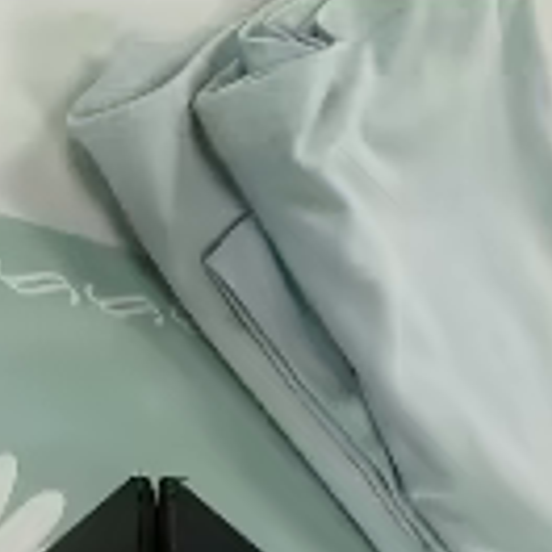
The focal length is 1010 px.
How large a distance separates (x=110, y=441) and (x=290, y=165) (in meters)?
0.122

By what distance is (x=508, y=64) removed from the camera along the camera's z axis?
50.3 centimetres

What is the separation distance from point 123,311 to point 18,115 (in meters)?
0.074

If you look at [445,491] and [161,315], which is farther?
[445,491]

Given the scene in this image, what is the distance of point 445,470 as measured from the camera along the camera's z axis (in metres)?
0.447

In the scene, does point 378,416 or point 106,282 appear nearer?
point 106,282

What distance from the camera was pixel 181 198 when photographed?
1.194ft

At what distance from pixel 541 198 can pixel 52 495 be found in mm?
300

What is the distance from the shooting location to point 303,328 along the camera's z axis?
1.311 feet

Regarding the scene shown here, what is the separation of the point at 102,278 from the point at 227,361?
6.1cm

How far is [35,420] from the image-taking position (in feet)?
1.041

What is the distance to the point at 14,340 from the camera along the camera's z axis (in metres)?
0.316

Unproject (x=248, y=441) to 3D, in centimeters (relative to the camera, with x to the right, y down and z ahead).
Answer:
(-1.0, 6.2, 37.6)

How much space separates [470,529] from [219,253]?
0.182 m

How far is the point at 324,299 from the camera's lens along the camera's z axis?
39.5 centimetres

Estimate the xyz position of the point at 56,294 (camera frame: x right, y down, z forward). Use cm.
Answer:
(-7.2, 0.6, 32.8)

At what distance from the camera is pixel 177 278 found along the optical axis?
14.18 inches

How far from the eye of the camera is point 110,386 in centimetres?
33.8

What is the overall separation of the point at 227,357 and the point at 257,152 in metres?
0.076

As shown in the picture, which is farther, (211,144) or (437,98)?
(437,98)

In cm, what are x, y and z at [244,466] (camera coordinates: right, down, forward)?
(-1.1, 7.1, 37.3)
